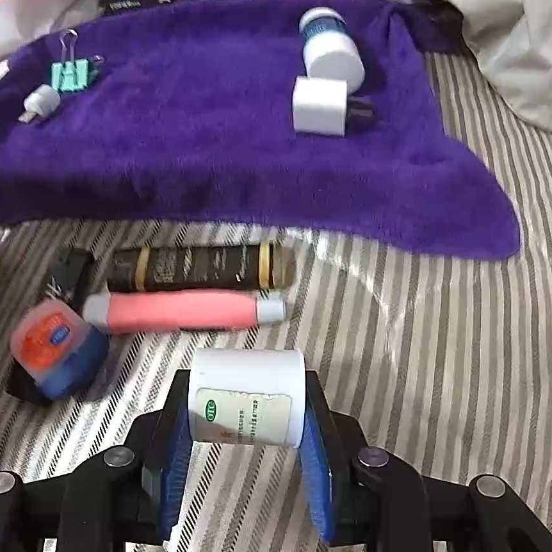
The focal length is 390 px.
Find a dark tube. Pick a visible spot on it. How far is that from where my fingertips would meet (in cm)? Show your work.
Where the fingertips would meet: at (249, 390), depth ≈ 12.9 cm
Dark tube: at (200, 264), depth ≈ 17.0 cm
Forward = object depth - fingertip depth = 17.0 - 12.9 = 4.1 cm
Right of the fingertips ≈ -2.1 cm
Down from the fingertips ≈ -4.4 cm
Total distance = √(forward² + right² + down²) = √(4.1² + (-2.1)² + (-4.4)²) = 6.4 cm
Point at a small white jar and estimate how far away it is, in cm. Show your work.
Position in the image: (248, 397)
Edge pixels: (188, 396), (305, 399)
Apparent size = √((305 - 188)² + (399 - 396)²) = 117 px
Actual size ≈ 3.0 cm
Distance from the camera = focal length × actual size / apparent size = 390 × 3.0 / 117 = 10.0 cm
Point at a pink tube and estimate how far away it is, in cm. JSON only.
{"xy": [184, 312], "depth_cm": 15.8}
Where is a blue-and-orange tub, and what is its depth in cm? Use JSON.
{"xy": [59, 346], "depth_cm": 14.2}
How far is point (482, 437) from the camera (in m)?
0.12
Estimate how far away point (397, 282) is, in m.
0.16
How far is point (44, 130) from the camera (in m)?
0.26
